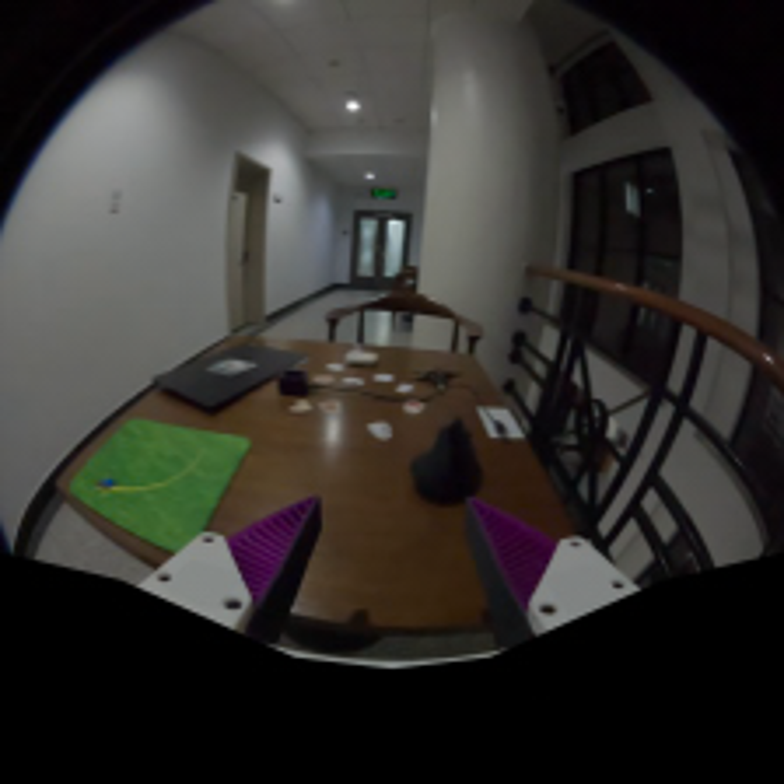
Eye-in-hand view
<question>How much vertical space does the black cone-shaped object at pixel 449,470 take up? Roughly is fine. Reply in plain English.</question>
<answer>As it sits, the black cone-shaped object at pixel 449,470 is 8 centimeters tall.</answer>
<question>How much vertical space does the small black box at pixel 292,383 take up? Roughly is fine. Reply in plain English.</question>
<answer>The small black box at pixel 292,383 rises 3 centimeters from the tabletop.</answer>
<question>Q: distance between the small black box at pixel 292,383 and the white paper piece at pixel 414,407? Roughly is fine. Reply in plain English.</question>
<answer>Taking depth into account, the small black box at pixel 292,383 and the white paper piece at pixel 414,407 are 22 centimeters apart.</answer>
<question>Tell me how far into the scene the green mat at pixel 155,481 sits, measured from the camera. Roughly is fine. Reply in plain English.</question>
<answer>Seen from the camera, the green mat at pixel 155,481 lies at a depth of 28 centimeters.</answer>
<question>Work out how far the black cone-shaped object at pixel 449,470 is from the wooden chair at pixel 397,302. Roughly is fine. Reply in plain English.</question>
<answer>The actual distance between the black cone-shaped object at pixel 449,470 and the wooden chair at pixel 397,302 is close to 122 centimeters.</answer>
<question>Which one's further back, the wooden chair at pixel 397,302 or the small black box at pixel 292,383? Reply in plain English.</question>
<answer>Of the two, the wooden chair at pixel 397,302 and the small black box at pixel 292,383, the farther is the wooden chair.</answer>
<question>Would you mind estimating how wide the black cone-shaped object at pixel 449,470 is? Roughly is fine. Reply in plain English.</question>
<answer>A gripper closing on the black cone-shaped object at pixel 449,470 needs an opening of about 8 centimeters.</answer>
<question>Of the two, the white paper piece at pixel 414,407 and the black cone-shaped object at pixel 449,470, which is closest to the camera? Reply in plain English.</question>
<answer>Of the white paper piece at pixel 414,407 and the black cone-shaped object at pixel 449,470, the lower depth value goes to the black cone-shaped object.</answer>
